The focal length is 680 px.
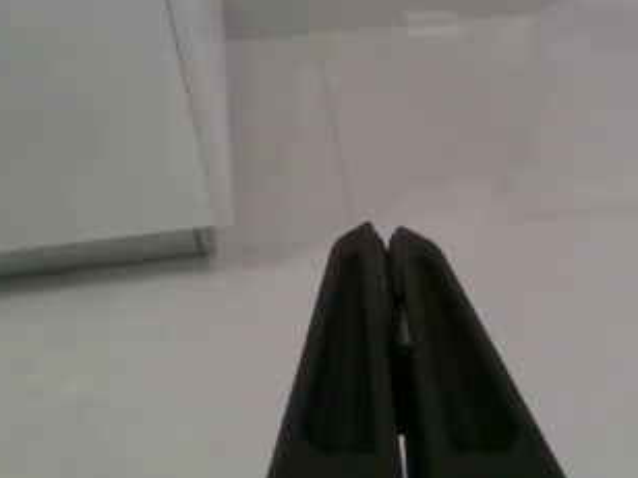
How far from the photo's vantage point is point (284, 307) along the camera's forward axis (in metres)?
0.82

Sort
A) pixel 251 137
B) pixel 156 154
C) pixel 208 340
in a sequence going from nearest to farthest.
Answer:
pixel 156 154 → pixel 208 340 → pixel 251 137

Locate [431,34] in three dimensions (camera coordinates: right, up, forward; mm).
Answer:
(194, 349, 1173)

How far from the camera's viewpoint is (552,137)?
0.99 m

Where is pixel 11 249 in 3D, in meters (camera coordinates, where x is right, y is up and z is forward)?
(-0.341, -0.013, 0.765)

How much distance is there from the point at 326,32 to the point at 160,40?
65.0 centimetres

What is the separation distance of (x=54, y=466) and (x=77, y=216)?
26.5cm

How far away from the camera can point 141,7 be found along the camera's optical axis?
22.38 inches

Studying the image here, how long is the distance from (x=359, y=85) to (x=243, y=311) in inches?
17.93

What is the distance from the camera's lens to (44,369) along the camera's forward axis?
78.8 centimetres

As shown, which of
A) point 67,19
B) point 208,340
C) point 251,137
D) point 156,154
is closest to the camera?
point 67,19

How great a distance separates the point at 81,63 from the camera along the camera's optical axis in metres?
0.60

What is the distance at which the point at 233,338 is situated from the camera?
0.80 metres

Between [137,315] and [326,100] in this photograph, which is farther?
[326,100]

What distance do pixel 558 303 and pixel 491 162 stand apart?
250 mm

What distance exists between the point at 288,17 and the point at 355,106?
0.731 ft

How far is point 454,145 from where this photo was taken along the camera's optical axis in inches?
39.09

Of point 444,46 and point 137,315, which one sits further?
point 444,46

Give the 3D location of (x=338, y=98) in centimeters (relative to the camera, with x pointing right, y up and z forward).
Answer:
(3.2, 21.9, 107.5)

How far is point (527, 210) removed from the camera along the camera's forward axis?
90.4cm

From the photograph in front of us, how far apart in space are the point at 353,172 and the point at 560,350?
37.7 centimetres

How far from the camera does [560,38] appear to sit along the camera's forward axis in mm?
1147

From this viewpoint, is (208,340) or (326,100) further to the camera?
(326,100)
